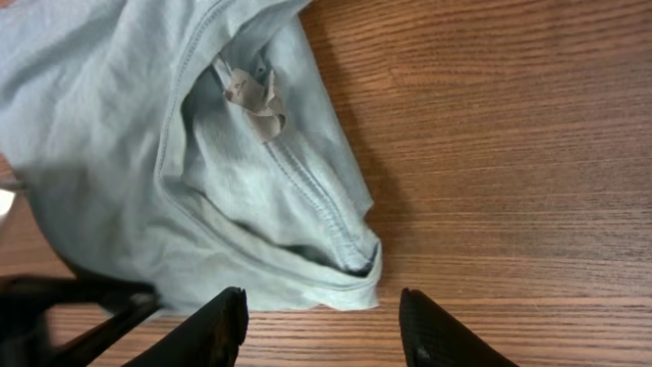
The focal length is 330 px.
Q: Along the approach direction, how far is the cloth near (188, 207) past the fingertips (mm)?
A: Approximately 116 mm.
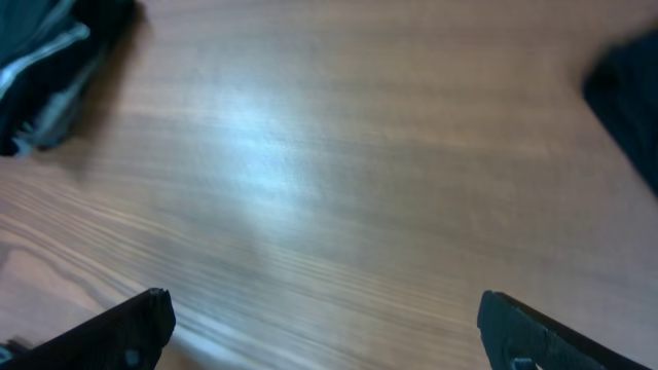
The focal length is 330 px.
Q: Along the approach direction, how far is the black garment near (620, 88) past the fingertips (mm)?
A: Approximately 194 mm.
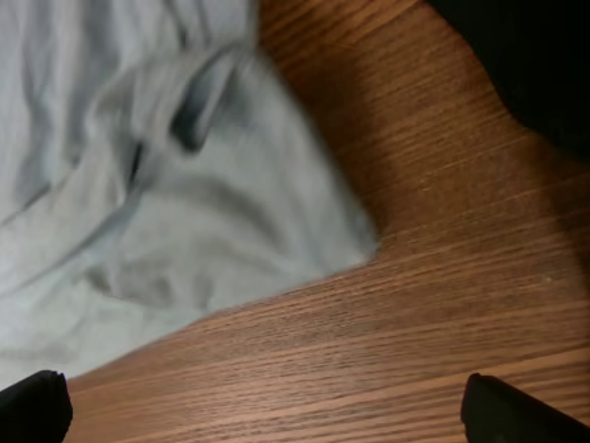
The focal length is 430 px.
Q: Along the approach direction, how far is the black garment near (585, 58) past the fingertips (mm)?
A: Approximately 38 mm.
